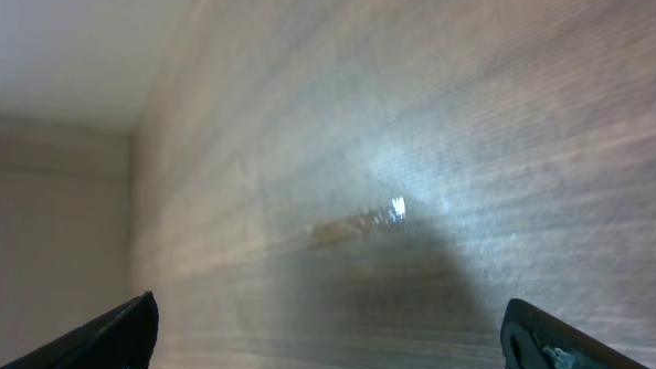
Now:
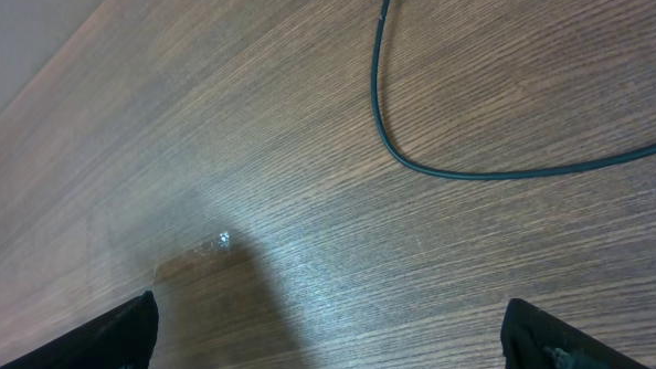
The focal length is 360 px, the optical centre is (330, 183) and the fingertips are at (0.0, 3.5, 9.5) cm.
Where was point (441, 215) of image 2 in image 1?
out of view
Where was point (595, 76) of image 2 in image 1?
out of view
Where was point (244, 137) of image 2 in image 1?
[433, 63]
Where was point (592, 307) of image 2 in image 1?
out of view
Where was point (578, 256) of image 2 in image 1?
out of view
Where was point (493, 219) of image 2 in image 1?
out of view
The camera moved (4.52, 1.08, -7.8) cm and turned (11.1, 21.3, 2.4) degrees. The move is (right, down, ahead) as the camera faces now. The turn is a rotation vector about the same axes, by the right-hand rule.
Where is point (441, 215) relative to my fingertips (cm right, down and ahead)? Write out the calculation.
Same point in image 1: out of view, so can't triangulate
Depth ≈ 19.0 cm
Right of the camera = (x − centre x) × depth ÷ focal length = (441 − 330) × 19.0 ÷ 360 = 5.9 cm
Down from the camera = (y − centre y) × depth ÷ focal length = (215 − 183) × 19.0 ÷ 360 = 1.7 cm
Offset = (right, down, depth) − fingertips = (5.9, 1.7, 19.0) − (0.0, 3.5, 9.5) = (5.9, -1.8, 9.5) cm
Between the fingers? no
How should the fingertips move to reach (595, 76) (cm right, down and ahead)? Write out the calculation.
Same point in image 1: out of view, so can't triangulate
Depth ≈ 16.6 cm
Right of the camera ≈ 12.4 cm
Down from the camera ≈ -5.0 cm
Offset = (right, down, depth) − fingertips = (12.4, -5.0, 16.6) − (0.0, 3.5, 9.5) = (12.4, -8.5, 7.1) cm
Between the fingers? no
